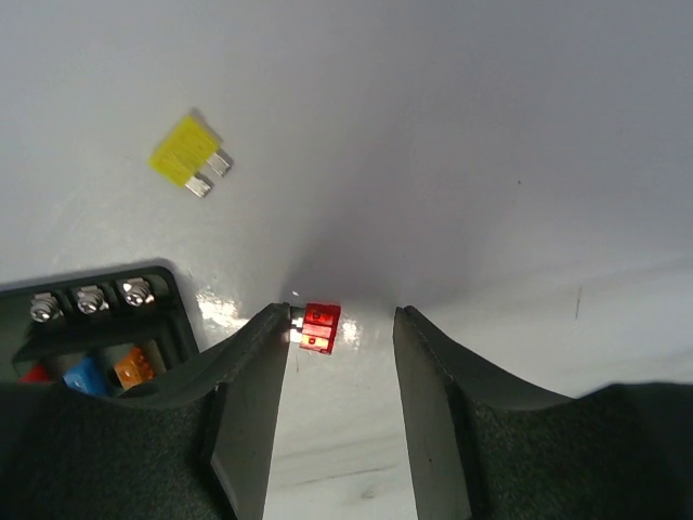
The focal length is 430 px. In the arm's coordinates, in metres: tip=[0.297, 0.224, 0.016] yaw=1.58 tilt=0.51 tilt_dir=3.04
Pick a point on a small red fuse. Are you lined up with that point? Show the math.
Small red fuse: pixel (321, 320)
Going straight down, the gripper lands at: (333, 312)
Gap right in the picture ≈ -0.004 m
Gap up in the picture ≈ -0.002 m
Picture right, in the arm's axes = (cos(yaw), sin(yaw)) = (cos(1.58), sin(1.58)) = (-0.009, 1.000)
Picture up, in the arm's axes = (-sin(yaw), cos(yaw)) = (-1.000, -0.009)
Move = gap right · picture right + gap up · picture up = -0.004 · (-0.009, 1.000) + (-0.002) · (-1.000, -0.009) = (0.002, -0.004) m
Target = tip + move = (0.297, 0.224) + (0.002, -0.004) = (0.299, 0.220) m
Distance to move = √(0.002² + (-0.004)²) = 0.004 m
Lined up (within 0.02 m)? 0.004 < 0.02, so yes
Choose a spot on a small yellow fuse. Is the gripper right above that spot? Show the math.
Small yellow fuse: pixel (188, 148)
Going straight down, the gripper lands at: (333, 312)
Gap right in the picture ≈ -0.042 m
Gap up in the picture ≈ 0.056 m
Picture right, in the arm's axes = (cos(yaw), sin(yaw)) = (cos(1.58), sin(1.58)) = (-0.009, 1.000)
Picture up, in the arm's axes = (-sin(yaw), cos(yaw)) = (-1.000, -0.009)
Move = gap right · picture right + gap up · picture up = -0.042 · (-0.009, 1.000) + 0.056 · (-1.000, -0.009) = (-0.056, -0.043) m
Target = tip + move = (0.297, 0.224) + (-0.056, -0.043) = (0.241, 0.181) m
Distance to move = √((-0.056)² + (-0.043)²) = 0.071 m
Lined up (within 0.02 m)? 0.071 ≥ 0.02, so no
